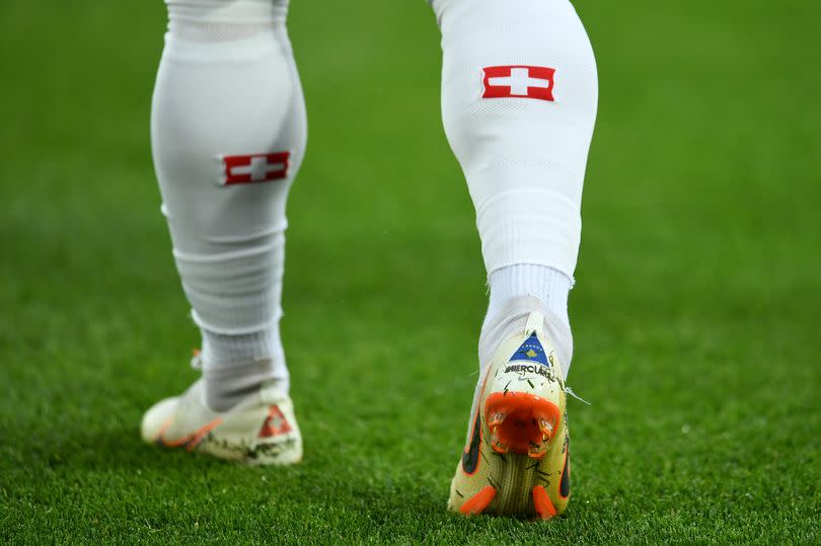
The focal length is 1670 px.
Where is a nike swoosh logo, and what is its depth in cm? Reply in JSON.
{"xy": [189, 438], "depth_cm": 178.0}
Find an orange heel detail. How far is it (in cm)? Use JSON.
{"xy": [521, 422], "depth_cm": 135.0}
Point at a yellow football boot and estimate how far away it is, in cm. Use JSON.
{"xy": [517, 434], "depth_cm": 136.0}
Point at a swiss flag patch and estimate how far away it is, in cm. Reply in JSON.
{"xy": [519, 82], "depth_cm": 141.4}
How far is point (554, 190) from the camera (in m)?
1.41
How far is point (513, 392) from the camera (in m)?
1.32
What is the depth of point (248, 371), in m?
1.75
